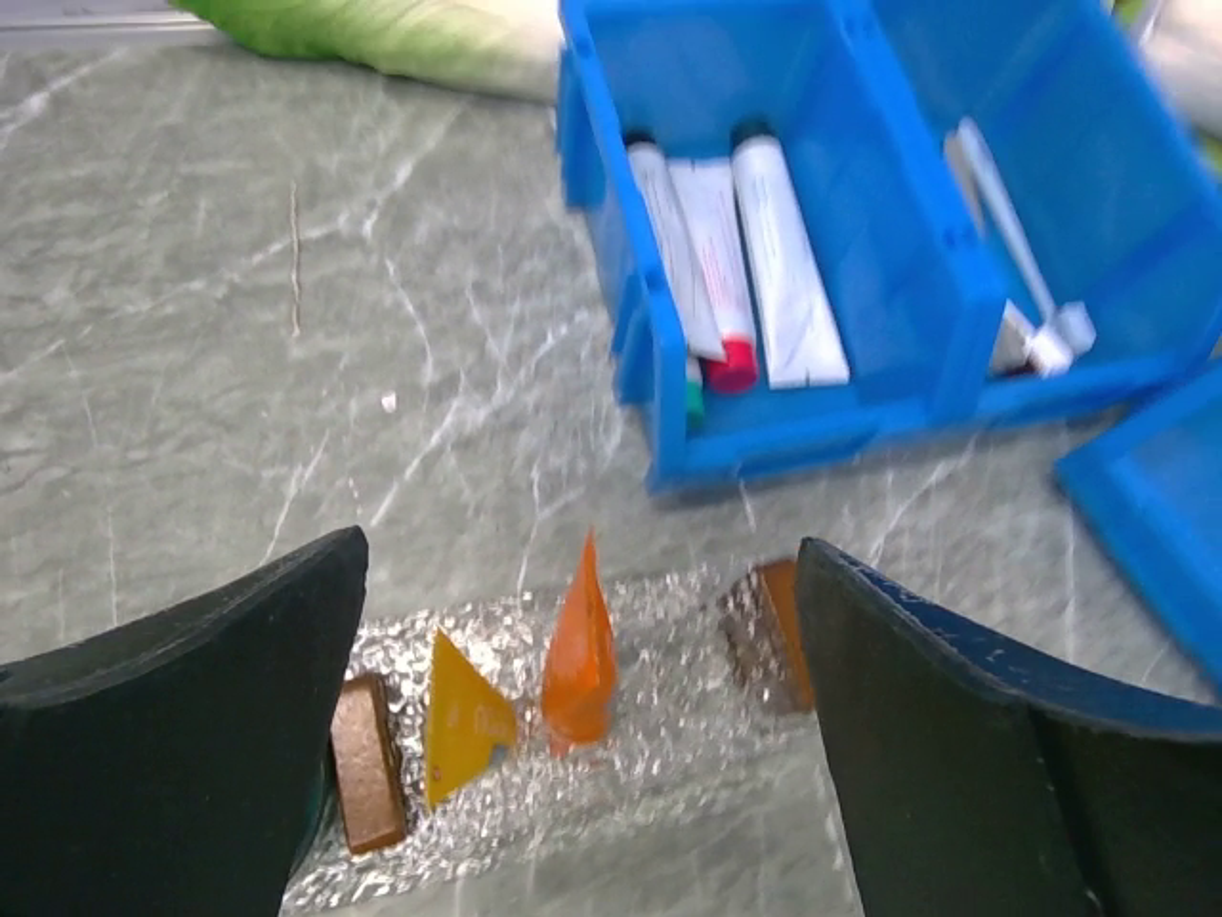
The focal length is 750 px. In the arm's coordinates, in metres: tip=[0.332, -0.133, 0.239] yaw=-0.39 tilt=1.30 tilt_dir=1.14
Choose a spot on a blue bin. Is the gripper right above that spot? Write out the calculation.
Blue bin: pixel (1117, 205)
Spot straight below the gripper: (552, 642)
Gap right in the image ≈ 0.306 m
Gap up in the image ≈ 0.257 m
Image right, in the arm's axes = (cos(yaw), sin(yaw)) = (cos(-0.39), sin(-0.39)) = (0.925, -0.380)
Image up, in the arm's axes = (-sin(yaw), cos(yaw)) = (0.380, 0.925)
Move = gap right · image right + gap up · image up = 0.306 · (0.925, -0.380) + 0.257 · (0.380, 0.925) = (0.381, 0.121) m
New position = tip + move = (0.332, -0.133) + (0.381, 0.121) = (0.713, -0.012) m
Distance to move = √(0.381² + 0.121²) = 0.400 m
Lined up (within 0.02 m)? 0.400 ≥ 0.02, so no
